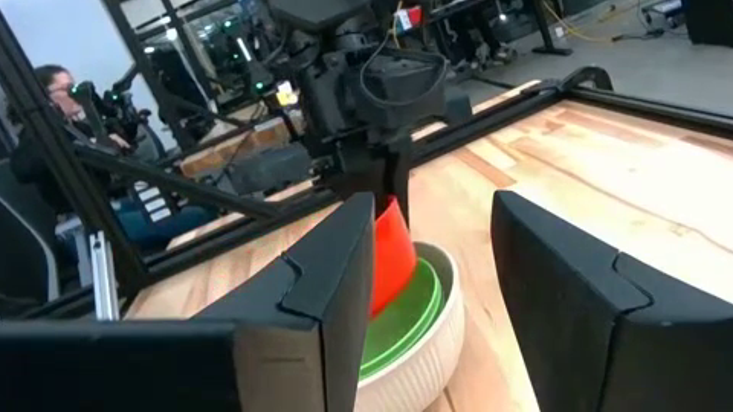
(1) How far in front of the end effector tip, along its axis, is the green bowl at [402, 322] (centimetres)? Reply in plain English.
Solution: The fingertips would come level with the green bowl at [402, 322] after a forward move of 16.9 cm.
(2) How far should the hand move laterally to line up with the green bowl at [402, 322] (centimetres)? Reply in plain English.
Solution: The lateral move that lines the hand up with the green bowl at [402, 322] is 0.7 cm to the left.
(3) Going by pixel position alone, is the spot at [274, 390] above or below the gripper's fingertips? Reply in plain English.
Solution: The spot at [274, 390] appears below the gripper's fingertips in the image.
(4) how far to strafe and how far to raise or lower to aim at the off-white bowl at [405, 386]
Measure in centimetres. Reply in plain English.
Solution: To point right at the off-white bowl at [405, 386], I need to shift 0.5 cm to the left and 18.5 cm down.
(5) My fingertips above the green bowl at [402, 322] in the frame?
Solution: Yes.
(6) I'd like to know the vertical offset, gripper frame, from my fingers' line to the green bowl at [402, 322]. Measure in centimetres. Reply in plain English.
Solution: Looking through the wrist camera, the vertical separation between the gripper's forward line and the green bowl at [402, 322] is 17.5 cm down.
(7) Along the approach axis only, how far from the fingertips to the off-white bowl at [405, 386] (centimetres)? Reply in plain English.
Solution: The approach-axis offset between the TCP and the off-white bowl at [405, 386] is 12.6 cm.
